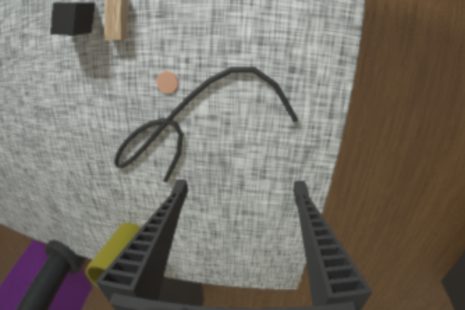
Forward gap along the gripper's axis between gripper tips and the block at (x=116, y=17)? 3.6 in or so.
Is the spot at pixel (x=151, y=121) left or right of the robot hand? That's left.
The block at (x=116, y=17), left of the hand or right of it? I'd say left.
